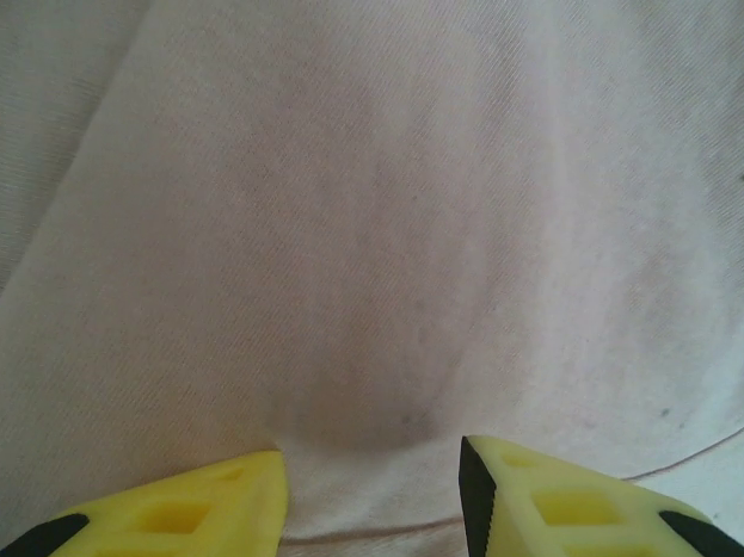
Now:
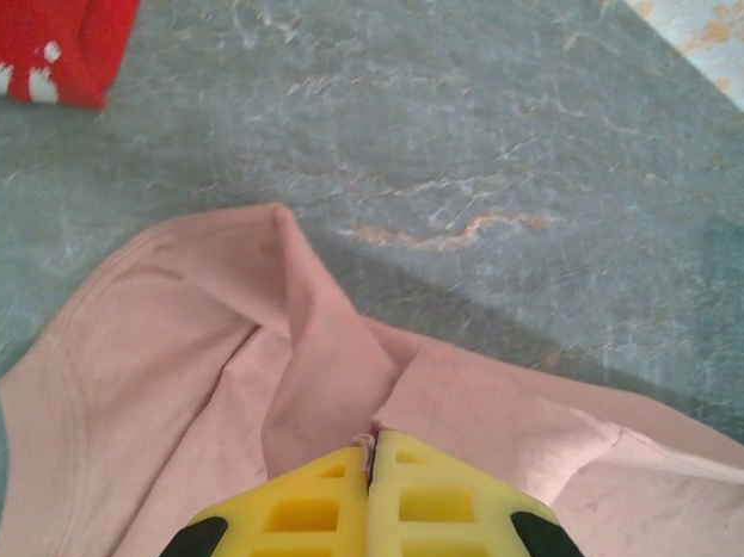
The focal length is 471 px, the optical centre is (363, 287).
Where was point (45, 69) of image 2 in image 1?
out of view
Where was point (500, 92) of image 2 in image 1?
out of view
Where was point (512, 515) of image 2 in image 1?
on the gripper
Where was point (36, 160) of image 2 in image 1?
out of view
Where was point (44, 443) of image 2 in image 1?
out of view
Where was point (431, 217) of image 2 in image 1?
out of view
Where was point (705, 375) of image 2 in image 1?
out of view
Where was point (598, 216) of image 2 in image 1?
out of view
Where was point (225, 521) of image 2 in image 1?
on the gripper
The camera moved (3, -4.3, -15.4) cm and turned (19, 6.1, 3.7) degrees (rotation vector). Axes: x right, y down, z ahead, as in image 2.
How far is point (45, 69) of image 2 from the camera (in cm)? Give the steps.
Match in image 1: out of view, so can't triangulate
Depth: about 18.7 cm
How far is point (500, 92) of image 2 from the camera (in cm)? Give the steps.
Match in image 1: out of view, so can't triangulate
Depth: about 33.9 cm
